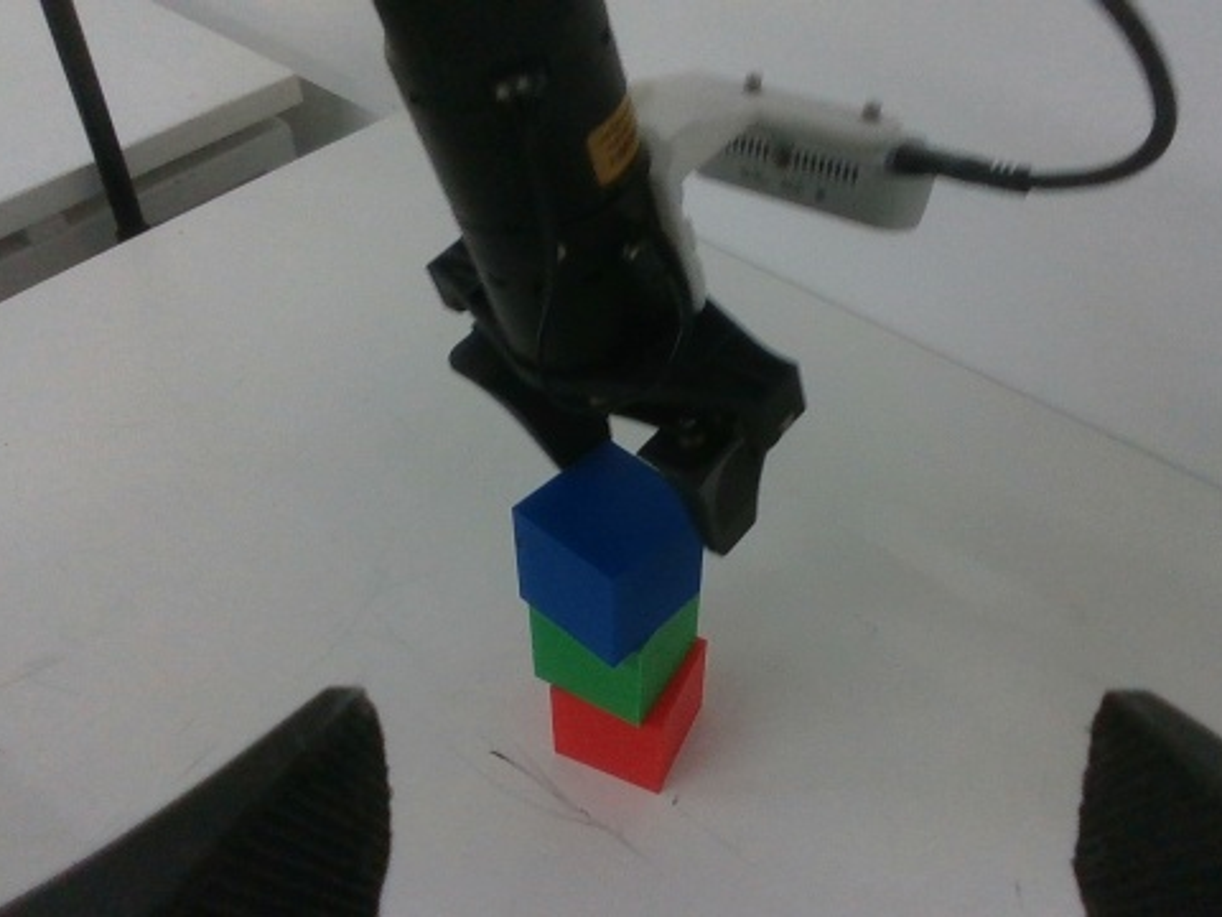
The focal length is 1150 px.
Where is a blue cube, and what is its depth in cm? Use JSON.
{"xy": [609, 546], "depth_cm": 38.1}
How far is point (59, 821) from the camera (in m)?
0.464
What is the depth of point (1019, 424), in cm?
66.6
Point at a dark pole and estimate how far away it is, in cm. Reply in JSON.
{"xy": [64, 54], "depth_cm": 72.3}
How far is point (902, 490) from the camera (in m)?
0.621
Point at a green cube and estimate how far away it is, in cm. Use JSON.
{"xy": [619, 686], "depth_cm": 43.5}
